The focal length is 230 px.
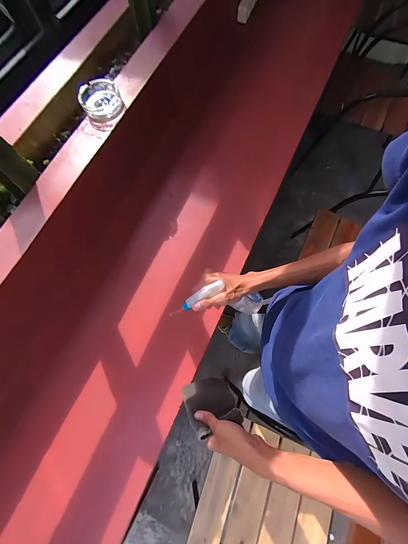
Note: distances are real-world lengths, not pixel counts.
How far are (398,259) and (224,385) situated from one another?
1.401ft

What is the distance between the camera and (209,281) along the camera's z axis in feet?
1.436

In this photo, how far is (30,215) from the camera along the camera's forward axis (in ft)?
1.824

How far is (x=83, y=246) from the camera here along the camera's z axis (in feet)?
2.715

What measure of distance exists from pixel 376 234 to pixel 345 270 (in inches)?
2.29

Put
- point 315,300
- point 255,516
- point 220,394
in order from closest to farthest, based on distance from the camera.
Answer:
1. point 315,300
2. point 220,394
3. point 255,516

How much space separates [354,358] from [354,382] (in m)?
0.021

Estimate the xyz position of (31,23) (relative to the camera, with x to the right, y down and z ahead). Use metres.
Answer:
(-0.290, -0.418, 0.387)

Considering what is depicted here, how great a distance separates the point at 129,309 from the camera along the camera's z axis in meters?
0.692

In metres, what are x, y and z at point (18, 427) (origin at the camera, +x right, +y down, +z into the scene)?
(-0.753, 0.630, 0.931)

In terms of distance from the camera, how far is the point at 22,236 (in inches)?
21.01

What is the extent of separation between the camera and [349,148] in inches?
55.14

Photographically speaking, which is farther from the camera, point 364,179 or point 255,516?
point 364,179

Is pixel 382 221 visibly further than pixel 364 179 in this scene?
No

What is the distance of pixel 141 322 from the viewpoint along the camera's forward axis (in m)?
0.696

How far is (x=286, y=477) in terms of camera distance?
308 millimetres

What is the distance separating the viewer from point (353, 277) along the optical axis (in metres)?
0.252

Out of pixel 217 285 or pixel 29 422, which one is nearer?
pixel 217 285

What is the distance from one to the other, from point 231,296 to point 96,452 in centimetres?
54.2

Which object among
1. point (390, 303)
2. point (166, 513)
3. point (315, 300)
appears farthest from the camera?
point (166, 513)

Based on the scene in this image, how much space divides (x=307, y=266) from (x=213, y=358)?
42.15 inches

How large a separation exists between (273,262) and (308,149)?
669 millimetres

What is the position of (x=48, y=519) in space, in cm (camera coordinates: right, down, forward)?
(-36.9, 58.8, 54.6)
